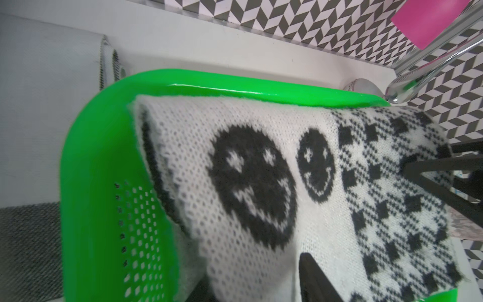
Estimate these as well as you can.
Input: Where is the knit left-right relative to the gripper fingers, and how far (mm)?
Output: 18 mm right, more or less.
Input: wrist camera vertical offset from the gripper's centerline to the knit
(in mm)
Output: A correction of 28 mm up.
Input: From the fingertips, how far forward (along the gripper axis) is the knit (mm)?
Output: 23 mm.
